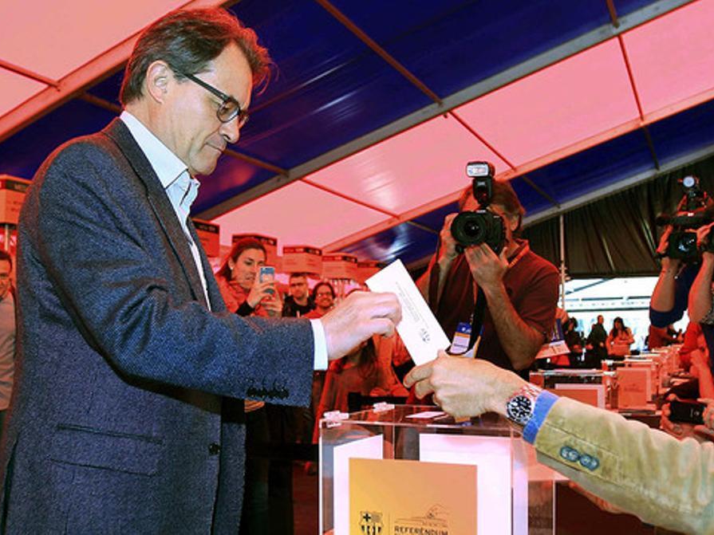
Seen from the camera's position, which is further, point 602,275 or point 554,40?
point 602,275

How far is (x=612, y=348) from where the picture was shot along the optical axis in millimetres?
12384

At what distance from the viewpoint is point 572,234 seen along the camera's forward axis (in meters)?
15.5

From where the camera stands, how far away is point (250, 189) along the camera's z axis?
877 cm

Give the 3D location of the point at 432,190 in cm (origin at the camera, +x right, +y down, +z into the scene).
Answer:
(120, -121, 1121)

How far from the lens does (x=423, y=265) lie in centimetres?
1434

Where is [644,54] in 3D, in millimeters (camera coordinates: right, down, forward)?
(3735, -2771, 9081)

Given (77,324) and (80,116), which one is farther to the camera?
(80,116)

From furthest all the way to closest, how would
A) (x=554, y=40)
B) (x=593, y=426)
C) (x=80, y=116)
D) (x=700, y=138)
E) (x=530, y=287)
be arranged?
(x=700, y=138) → (x=554, y=40) → (x=80, y=116) → (x=530, y=287) → (x=593, y=426)

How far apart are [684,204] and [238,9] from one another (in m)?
3.58

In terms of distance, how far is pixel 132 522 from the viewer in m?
1.15

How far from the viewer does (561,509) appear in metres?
3.36

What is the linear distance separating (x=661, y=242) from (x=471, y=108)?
6.05m

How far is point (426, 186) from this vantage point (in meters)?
10.9

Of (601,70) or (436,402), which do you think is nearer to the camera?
(436,402)

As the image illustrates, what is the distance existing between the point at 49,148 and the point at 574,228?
11.9 m

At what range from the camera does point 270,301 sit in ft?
12.9

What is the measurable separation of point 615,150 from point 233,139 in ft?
40.1

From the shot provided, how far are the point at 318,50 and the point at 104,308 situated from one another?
18.7ft

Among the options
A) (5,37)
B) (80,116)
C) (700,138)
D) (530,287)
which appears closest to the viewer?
(530,287)

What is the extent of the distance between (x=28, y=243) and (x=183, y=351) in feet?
1.25

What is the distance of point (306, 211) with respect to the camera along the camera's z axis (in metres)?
10.2

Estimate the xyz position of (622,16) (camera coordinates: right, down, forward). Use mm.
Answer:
(2967, -2808, 7810)
